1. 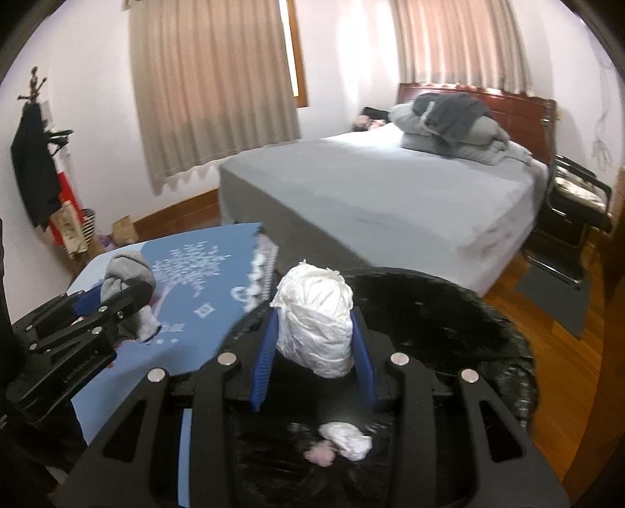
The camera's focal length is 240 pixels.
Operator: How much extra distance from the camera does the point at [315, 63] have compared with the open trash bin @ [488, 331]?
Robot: The point at [315, 63] is more remote from the camera than the open trash bin @ [488, 331] by 1784 millimeters.
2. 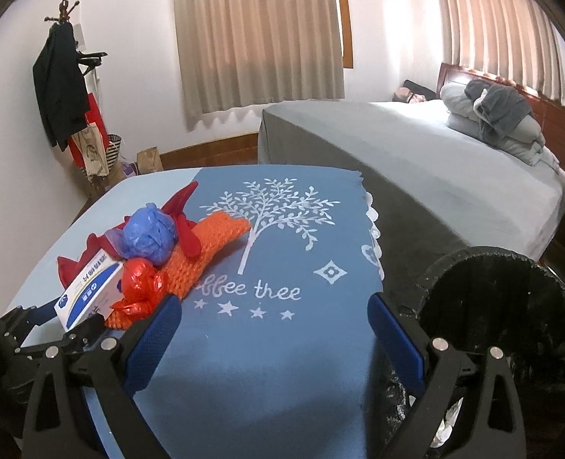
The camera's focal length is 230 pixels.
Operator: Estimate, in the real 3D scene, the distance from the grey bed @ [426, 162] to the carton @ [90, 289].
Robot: From the grey bed @ [426, 162] to the carton @ [90, 289] it is 782 millimeters.
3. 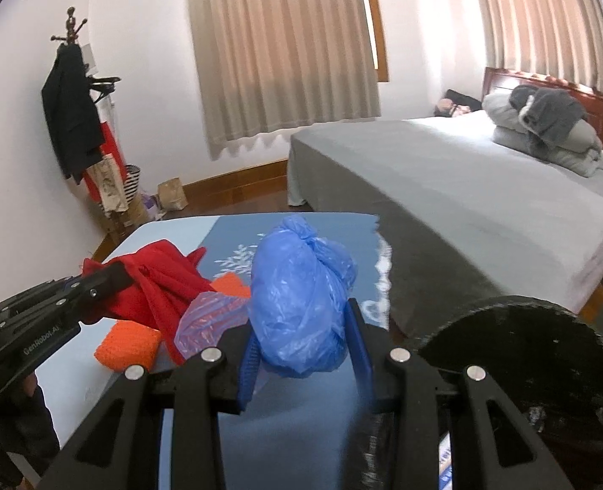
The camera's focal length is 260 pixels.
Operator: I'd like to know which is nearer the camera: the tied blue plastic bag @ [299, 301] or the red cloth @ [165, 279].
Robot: Of the tied blue plastic bag @ [299, 301] and the red cloth @ [165, 279], the shallower in depth is the tied blue plastic bag.
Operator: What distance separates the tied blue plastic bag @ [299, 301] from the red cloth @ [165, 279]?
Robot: Taking depth into account, the tied blue plastic bag @ [299, 301] and the red cloth @ [165, 279] are 116 millimeters apart.
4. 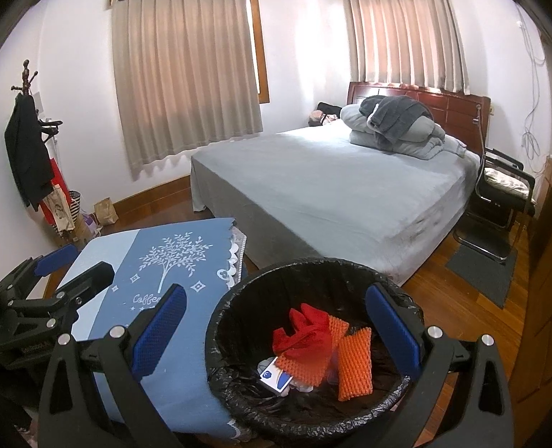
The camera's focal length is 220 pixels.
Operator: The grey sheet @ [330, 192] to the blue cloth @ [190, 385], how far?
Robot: Straight-line distance, the grey sheet @ [330, 192] to the blue cloth @ [190, 385]: 751 millimeters.
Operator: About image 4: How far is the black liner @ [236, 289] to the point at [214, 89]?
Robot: The segment joining the black liner @ [236, 289] and the point at [214, 89] has a length of 2234 millimeters.
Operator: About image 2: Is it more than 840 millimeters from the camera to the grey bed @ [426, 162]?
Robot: No.
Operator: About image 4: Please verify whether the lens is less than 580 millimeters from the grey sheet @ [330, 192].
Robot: No.
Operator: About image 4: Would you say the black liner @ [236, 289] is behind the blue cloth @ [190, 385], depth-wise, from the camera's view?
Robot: Yes.
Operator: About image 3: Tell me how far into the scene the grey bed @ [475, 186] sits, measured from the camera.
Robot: From the lens, the grey bed @ [475, 186] is about 622 millimeters away.
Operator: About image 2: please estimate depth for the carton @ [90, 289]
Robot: The carton @ [90, 289] sits 170 millimeters from the camera.
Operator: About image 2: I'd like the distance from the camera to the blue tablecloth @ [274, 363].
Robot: The blue tablecloth @ [274, 363] has a depth from the camera of 163 millimeters.
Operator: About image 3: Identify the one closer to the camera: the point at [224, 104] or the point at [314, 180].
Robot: Of the two, the point at [224, 104] and the point at [314, 180], the one nearest the camera is the point at [314, 180].
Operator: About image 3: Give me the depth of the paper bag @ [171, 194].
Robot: The estimated depth of the paper bag @ [171, 194] from the camera is 1956 millimeters.
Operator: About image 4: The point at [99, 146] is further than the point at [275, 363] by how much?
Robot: From the viewpoint, the point at [99, 146] is farther than the point at [275, 363] by approximately 1190 millimeters.
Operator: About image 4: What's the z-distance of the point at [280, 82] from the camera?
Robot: The photo places the point at [280, 82] at a depth of 2355 millimeters.
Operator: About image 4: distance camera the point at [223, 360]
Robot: The estimated depth of the point at [223, 360] from the camera is 267 millimeters.
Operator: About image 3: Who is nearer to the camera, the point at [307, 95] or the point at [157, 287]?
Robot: When the point at [307, 95] and the point at [157, 287] are compared by distance to the camera, the closer is the point at [157, 287].
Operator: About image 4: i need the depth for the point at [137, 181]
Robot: The point at [137, 181] sits 1965 millimeters from the camera.
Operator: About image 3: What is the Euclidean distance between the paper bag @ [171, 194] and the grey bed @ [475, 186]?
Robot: The grey bed @ [475, 186] lies at a distance from the paper bag @ [171, 194] of about 2088 millimeters.
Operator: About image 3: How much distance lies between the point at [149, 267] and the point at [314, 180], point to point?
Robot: A string stretched from the point at [149, 267] to the point at [314, 180] would measure 1284 millimeters.
